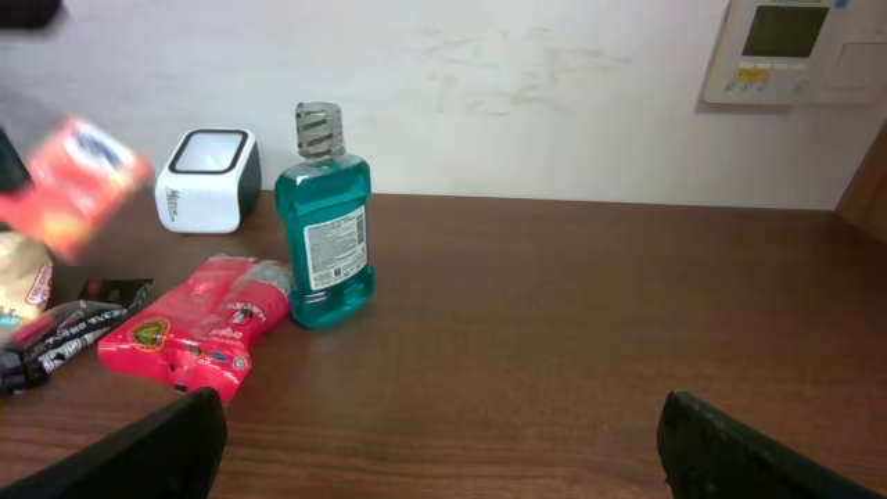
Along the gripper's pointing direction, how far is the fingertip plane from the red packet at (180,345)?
About 17.7 cm.
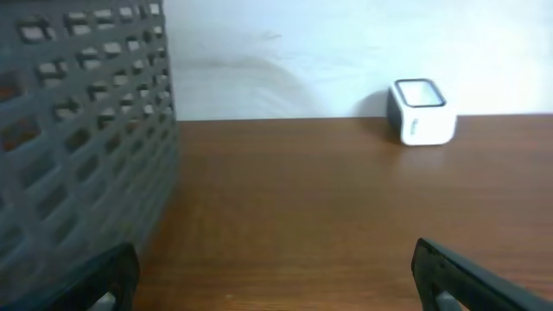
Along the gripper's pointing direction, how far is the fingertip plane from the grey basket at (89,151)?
About 10.6 cm.
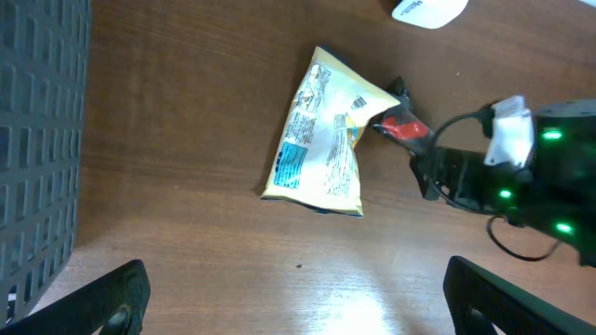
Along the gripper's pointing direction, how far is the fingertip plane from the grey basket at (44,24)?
About 17.5 cm.
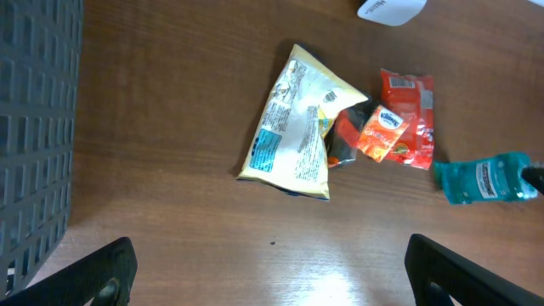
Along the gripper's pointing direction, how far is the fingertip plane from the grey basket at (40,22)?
About 17.4 cm.
